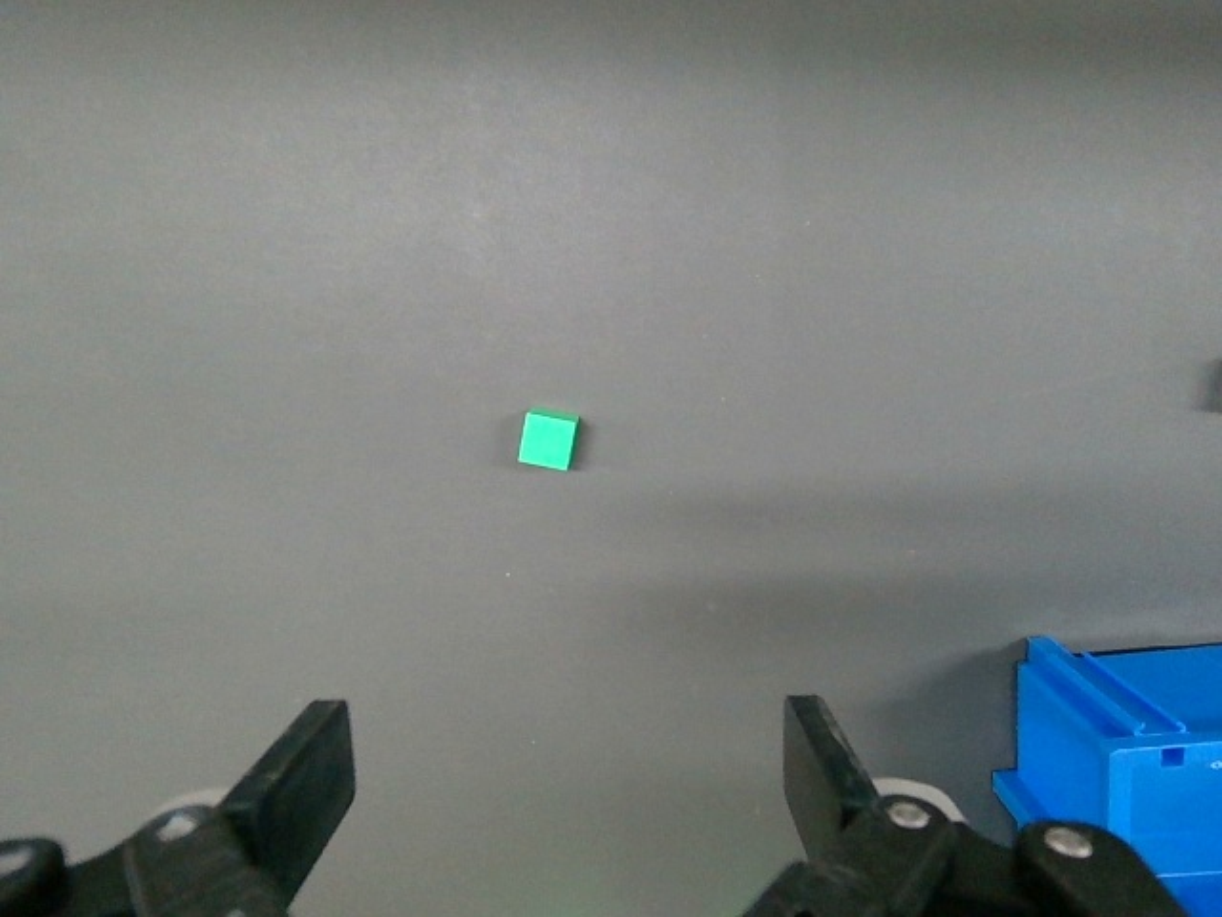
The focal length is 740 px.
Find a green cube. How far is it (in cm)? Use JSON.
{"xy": [548, 430], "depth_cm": 52.7}
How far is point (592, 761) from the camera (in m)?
0.602
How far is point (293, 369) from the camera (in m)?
0.543
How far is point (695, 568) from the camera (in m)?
0.568
